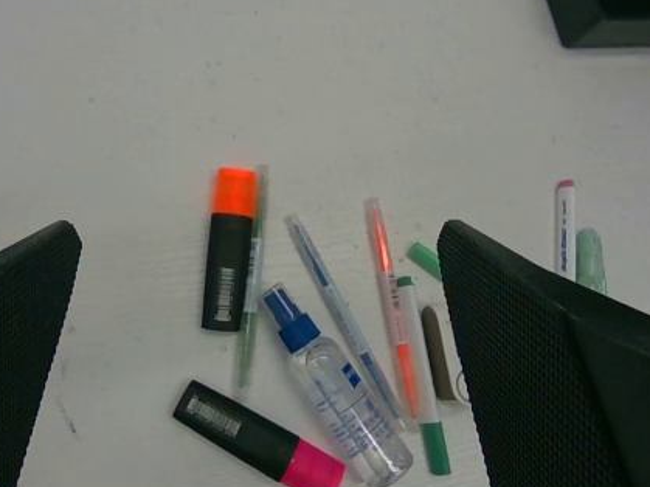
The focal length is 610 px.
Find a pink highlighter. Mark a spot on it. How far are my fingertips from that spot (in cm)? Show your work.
Where the fingertips would meet: pixel (250, 264), depth ≈ 14.8 cm
Pink highlighter: pixel (259, 442), depth ≈ 34.0 cm
Forward = object depth − fingertip depth = 34.0 − 14.8 = 19.2 cm
Right of the fingertips ≈ -0.6 cm
Down from the fingertips ≈ 13.3 cm
Straight-line distance = √(forward² + right² + down²) = √(19.2² + (-0.6)² + 13.3²) = 23.4 cm
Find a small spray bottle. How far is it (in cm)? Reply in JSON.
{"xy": [337, 405], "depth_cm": 34.9}
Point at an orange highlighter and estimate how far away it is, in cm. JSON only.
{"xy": [230, 248], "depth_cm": 37.8}
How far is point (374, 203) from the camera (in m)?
0.42
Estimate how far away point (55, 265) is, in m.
0.14
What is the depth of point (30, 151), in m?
0.39
